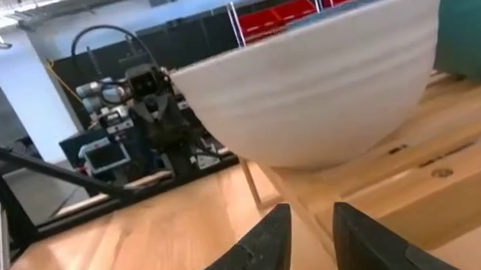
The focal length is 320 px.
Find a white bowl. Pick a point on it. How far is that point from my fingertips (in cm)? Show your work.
Where the fingertips would meet: pixel (313, 214), depth ≈ 10.9 cm
White bowl: pixel (307, 79), depth ≈ 12.3 cm
Ahead = object depth - fingertip depth = 12.3 - 10.9 = 1.4 cm
Right of the fingertips ≈ -0.1 cm
Down from the fingertips ≈ -4.9 cm
Straight-line distance = √(ahead² + right² + down²) = √(1.4² + (-0.1)² + (-4.9)²) = 5.1 cm
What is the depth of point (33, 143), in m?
4.77
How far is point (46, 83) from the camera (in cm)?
462.1
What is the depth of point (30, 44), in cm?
450.8
